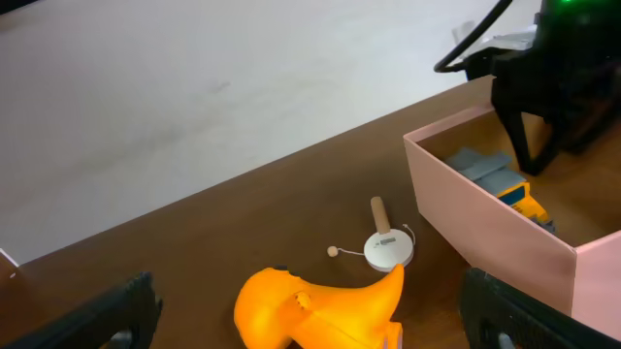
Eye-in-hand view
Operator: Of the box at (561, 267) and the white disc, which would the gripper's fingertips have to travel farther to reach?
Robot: the white disc
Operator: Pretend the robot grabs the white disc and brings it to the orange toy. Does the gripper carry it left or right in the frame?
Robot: left
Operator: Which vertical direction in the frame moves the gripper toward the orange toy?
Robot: down
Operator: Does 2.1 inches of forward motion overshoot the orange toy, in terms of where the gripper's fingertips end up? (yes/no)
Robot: no
